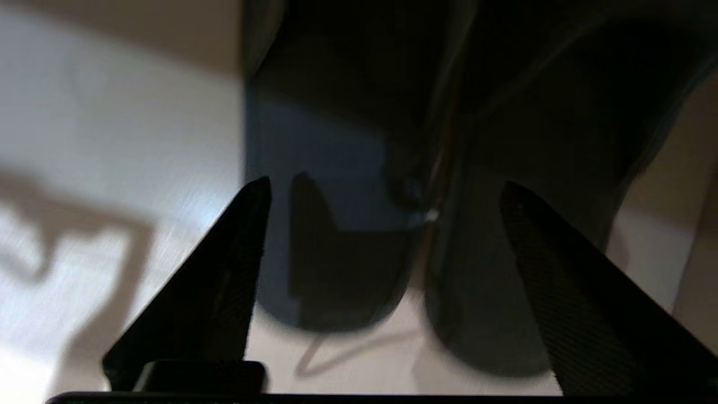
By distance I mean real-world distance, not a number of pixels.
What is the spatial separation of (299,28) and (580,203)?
0.160 m

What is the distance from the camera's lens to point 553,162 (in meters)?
0.177

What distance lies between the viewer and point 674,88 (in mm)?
176

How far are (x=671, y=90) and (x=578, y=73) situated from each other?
4.8 centimetres

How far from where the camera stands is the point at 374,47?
6.23 inches

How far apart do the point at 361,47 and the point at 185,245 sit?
6.32 inches

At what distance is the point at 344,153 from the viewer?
0.161m

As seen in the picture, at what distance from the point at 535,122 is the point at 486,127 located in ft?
0.087

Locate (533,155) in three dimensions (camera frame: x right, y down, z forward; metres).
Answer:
(0.084, -0.023, 0.176)

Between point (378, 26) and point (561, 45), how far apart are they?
0.291 ft

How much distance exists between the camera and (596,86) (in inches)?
6.87

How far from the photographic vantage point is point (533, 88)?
17.4 cm

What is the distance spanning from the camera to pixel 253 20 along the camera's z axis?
15.8 cm

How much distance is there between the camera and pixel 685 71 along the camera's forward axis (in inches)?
6.88

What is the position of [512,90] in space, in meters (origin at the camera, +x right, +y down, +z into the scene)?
(0.072, -0.054, 0.172)

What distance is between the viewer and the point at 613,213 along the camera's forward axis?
182 mm

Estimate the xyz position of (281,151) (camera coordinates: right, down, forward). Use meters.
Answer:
(-0.035, -0.023, 0.158)
